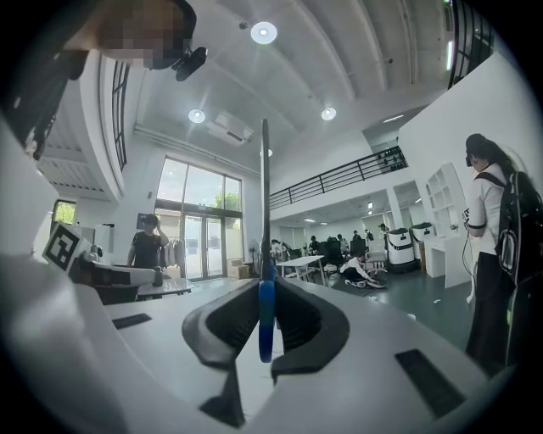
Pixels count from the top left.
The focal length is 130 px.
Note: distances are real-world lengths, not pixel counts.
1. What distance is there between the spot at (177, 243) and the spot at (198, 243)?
90 cm
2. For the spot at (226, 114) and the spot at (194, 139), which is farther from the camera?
the spot at (194, 139)
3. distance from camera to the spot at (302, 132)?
531 cm
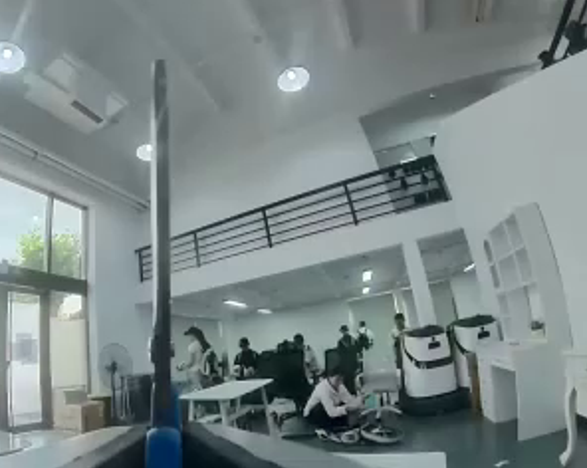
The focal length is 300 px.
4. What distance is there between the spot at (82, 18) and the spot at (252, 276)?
498 cm
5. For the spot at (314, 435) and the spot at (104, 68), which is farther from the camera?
the spot at (104, 68)
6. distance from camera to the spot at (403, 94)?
569 cm
